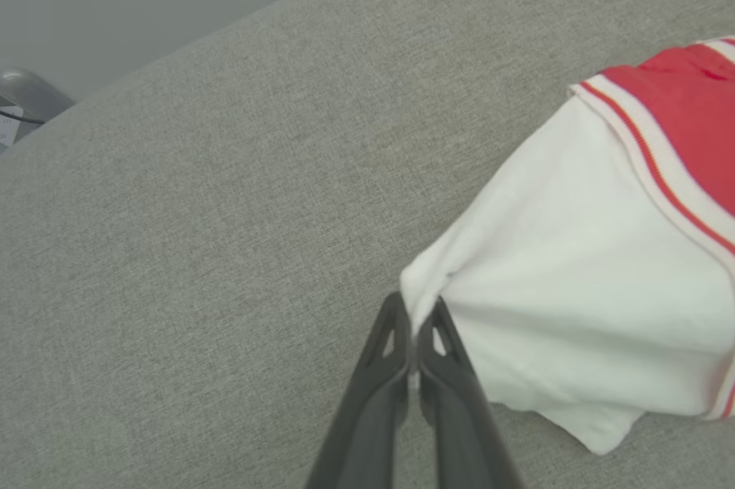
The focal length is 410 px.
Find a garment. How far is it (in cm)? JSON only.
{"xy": [677, 270], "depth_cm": 12.8}
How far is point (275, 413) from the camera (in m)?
0.177
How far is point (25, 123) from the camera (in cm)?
67.5
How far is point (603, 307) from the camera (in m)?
0.123
